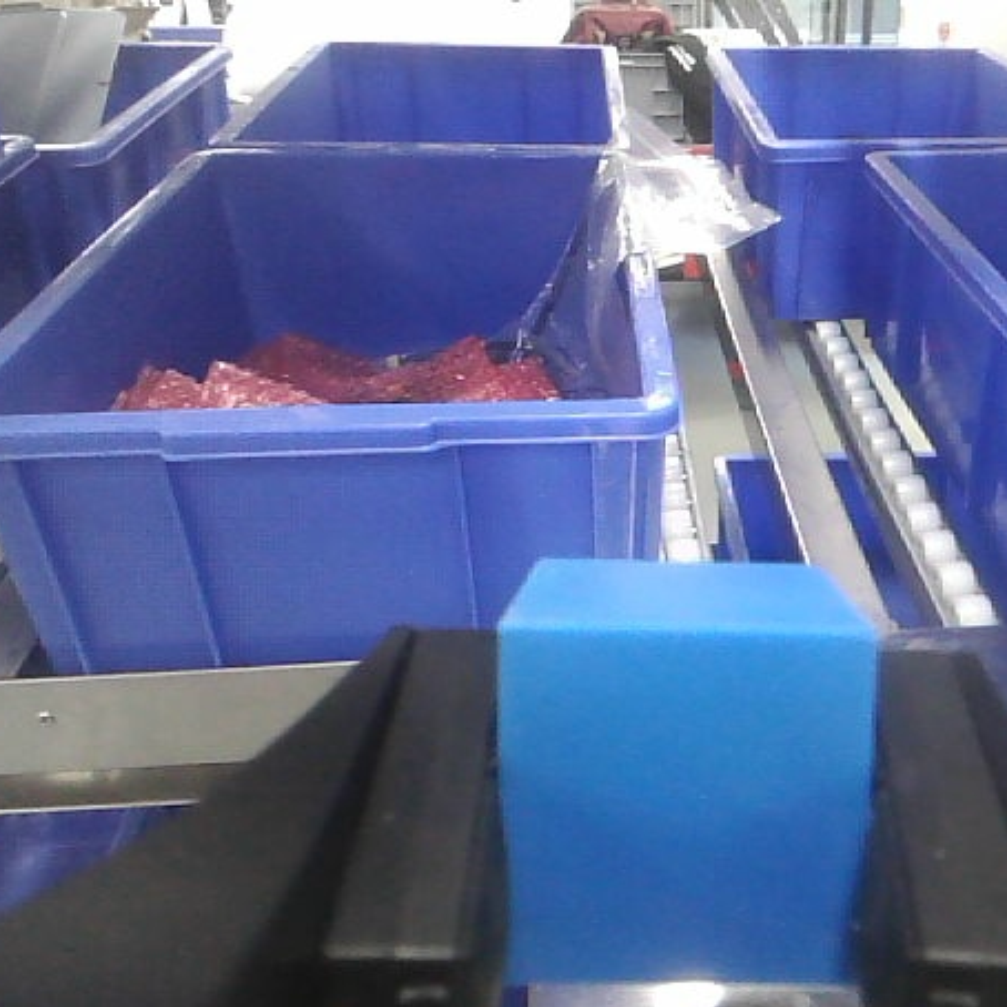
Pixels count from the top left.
**Question:** Range to the blue block seen at x=688, y=766 in cm? Just the number.
**Answer:** 9.8

**Question:** How wide do my fingers need to spread to hold the blue block seen at x=688, y=766 in cm? Just the number.
**Answer:** 3.3

